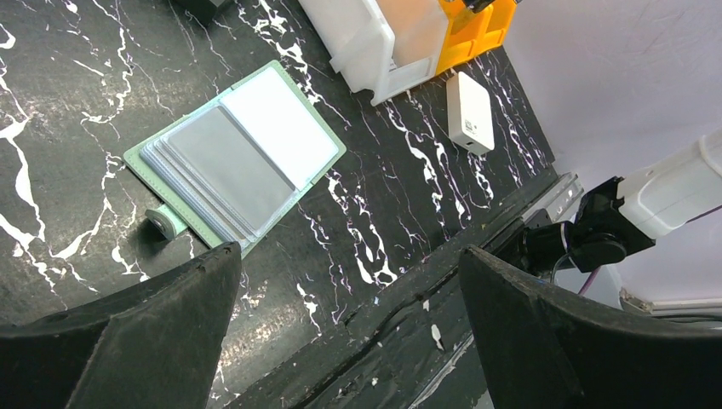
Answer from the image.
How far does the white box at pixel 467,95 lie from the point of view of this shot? 49.7 cm.
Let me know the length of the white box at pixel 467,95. 11.1 cm.
